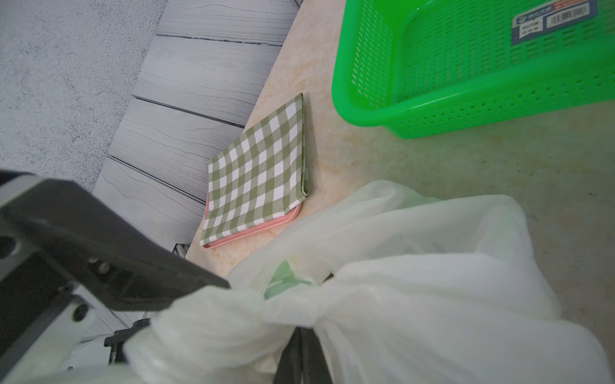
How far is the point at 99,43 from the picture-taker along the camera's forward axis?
0.394m

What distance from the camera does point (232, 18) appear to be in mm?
498

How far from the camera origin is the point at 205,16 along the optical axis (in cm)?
47.1

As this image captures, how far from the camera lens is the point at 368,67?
10.19 inches

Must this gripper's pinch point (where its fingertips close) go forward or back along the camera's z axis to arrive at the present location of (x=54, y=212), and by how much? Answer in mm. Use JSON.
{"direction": "back", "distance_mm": 26}

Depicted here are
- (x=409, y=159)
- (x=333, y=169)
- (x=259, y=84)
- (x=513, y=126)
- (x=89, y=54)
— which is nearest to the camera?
(x=513, y=126)

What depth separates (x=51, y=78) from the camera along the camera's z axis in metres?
0.373

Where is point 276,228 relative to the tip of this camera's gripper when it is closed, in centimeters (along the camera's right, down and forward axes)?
(-4.7, -1.2, 27.7)

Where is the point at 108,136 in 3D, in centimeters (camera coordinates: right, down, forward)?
(-40.6, -13.2, 44.6)

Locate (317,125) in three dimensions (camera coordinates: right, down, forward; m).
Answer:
(0.025, -0.128, 0.379)

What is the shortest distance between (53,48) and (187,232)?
420mm

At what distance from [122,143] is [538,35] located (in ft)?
2.196

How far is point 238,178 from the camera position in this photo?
475 millimetres

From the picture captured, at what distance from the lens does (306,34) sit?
1.572 feet

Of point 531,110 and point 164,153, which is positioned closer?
point 531,110

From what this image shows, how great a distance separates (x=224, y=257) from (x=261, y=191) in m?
0.155

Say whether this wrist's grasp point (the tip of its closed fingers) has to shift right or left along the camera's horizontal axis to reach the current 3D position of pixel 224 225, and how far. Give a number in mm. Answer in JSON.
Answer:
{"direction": "left", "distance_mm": 165}

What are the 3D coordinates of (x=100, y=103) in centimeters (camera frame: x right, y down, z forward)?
(-39.8, -18.5, 42.3)

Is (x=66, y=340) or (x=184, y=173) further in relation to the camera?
(x=184, y=173)

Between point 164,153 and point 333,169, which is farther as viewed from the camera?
point 164,153

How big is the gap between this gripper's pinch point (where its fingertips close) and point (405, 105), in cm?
17.7

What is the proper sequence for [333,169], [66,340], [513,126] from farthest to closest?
1. [333,169]
2. [513,126]
3. [66,340]

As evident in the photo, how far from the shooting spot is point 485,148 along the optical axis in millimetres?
216

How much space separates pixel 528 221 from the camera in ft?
0.598

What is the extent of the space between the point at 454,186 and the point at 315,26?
0.439 m

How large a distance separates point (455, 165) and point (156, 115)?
568mm

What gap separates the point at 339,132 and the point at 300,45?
0.893 ft
